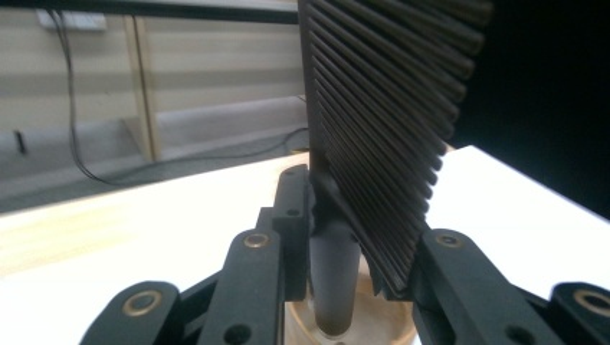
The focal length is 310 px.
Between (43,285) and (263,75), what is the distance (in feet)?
4.523

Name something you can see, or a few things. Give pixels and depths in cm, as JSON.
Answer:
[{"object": "comb", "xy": [381, 130], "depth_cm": 6.1}]

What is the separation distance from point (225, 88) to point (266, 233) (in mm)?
1441

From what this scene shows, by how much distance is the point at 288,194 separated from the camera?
89 millimetres

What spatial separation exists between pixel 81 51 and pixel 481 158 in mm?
1214

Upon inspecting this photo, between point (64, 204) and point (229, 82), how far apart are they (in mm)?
1195

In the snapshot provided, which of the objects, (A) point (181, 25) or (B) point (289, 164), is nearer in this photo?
(B) point (289, 164)

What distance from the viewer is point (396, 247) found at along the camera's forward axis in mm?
70

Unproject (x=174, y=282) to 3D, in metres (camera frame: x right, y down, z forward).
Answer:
(-0.099, 0.085, 0.238)

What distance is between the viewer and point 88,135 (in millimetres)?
1452

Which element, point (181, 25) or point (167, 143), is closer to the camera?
point (181, 25)

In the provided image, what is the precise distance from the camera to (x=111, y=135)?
4.864 feet

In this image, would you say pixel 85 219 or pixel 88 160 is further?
pixel 88 160

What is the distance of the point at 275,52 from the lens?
145.2 centimetres

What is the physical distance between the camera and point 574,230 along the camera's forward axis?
37.7 centimetres

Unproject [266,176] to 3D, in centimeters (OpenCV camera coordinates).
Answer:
(-4.8, 0.5, 40.0)

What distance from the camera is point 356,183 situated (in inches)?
3.05

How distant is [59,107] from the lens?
1.071 m
